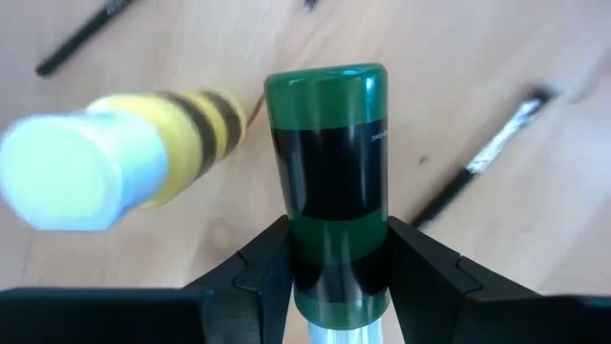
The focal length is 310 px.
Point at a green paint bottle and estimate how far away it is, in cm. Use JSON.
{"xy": [326, 100], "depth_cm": 7.3}
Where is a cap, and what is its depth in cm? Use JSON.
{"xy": [83, 159], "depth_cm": 6.2}
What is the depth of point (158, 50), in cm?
14.9
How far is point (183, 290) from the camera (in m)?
0.037
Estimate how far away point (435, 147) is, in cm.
15.7
